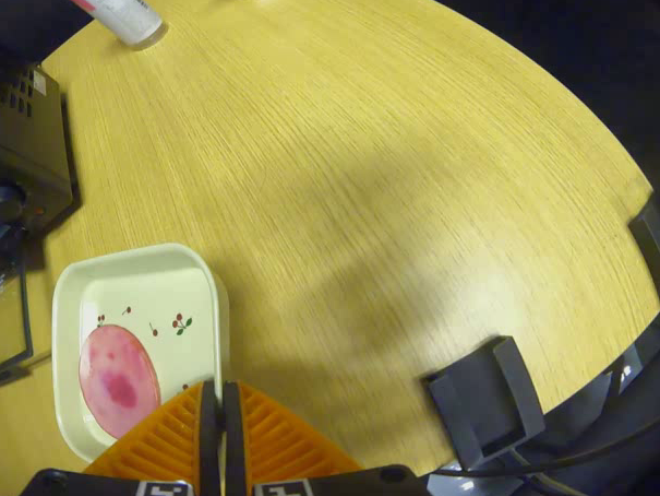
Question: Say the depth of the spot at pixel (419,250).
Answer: 8.7 inches

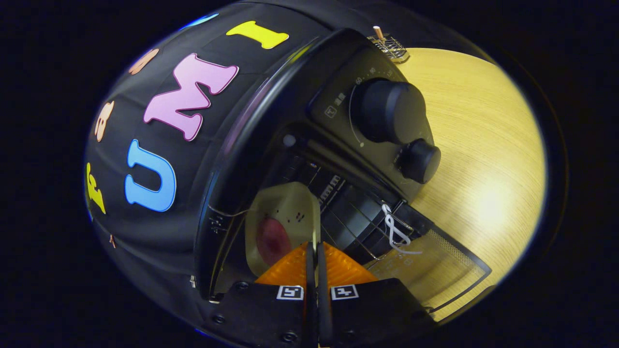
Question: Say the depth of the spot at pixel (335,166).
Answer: 3.3 inches

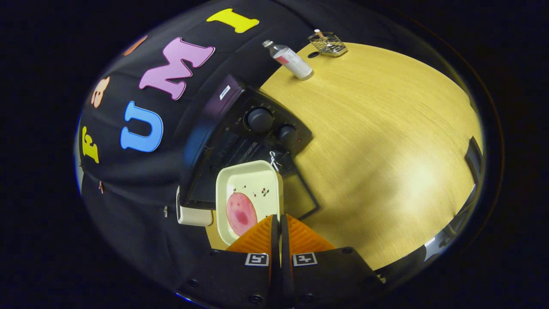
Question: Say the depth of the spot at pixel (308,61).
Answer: 15.5 inches

